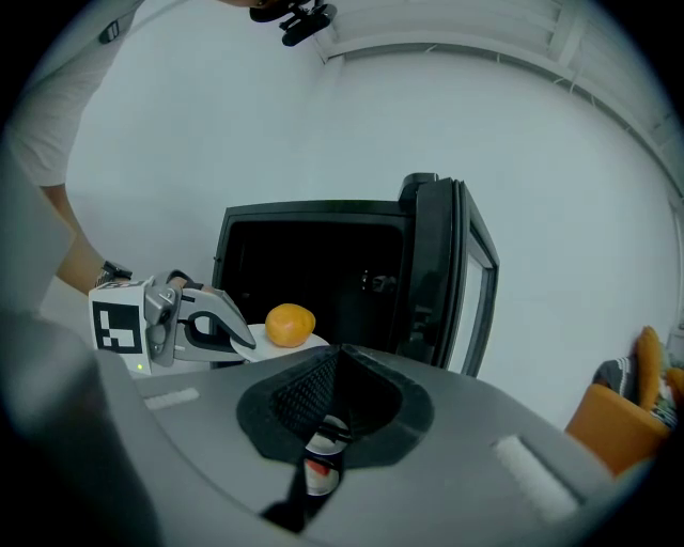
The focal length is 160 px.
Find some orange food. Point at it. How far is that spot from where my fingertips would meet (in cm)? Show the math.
Where the fingertips would meet: pixel (333, 346), depth ≈ 10.7 cm
Orange food: pixel (291, 324), depth ≈ 21.1 cm
Forward = object depth - fingertip depth = 21.1 - 10.7 = 10.4 cm
Right of the fingertips ≈ -6.5 cm
Down from the fingertips ≈ 2.1 cm
Total distance = sqrt(forward^2 + right^2 + down^2) = sqrt(10.4^2 + (-6.5)^2 + 2.1^2) = 12.4 cm
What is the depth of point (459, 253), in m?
0.11
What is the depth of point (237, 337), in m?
0.17
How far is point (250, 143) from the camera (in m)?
0.53
